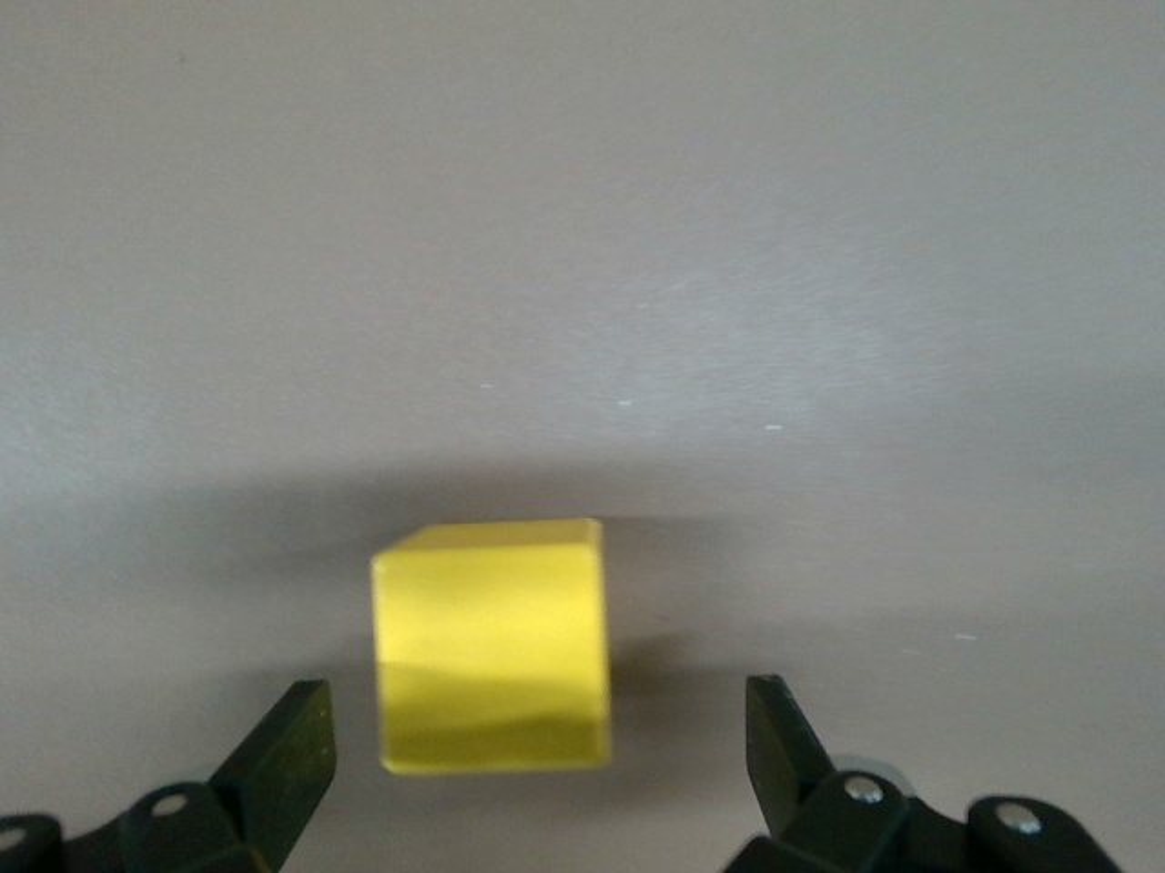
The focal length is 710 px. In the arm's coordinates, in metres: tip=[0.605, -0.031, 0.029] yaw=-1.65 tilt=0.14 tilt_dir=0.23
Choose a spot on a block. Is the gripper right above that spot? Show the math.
Block: at (488, 648)
Spot straight below the gripper: (540, 695)
Error right in the image ≈ -0.010 m
Error up in the image ≈ 0.013 m
Image right, in the arm's axes = (cos(yaw), sin(yaw)) = (cos(-1.65), sin(-1.65)) = (-0.079, -0.997)
Image up, in the arm's axes = (-sin(yaw), cos(yaw)) = (0.997, -0.079)
Move = error right · image right + error up · image up = -0.010 · (-0.079, -0.997) + 0.013 · (0.997, -0.079) = (0.014, 0.009) m
New position = tip + move = (0.605, -0.031) + (0.014, 0.009) = (0.619, -0.022) m
Length of the move = √(0.014² + 0.009²) = 0.017 m
Lined up (within 0.02 m)? 0.017 < 0.02, so yes
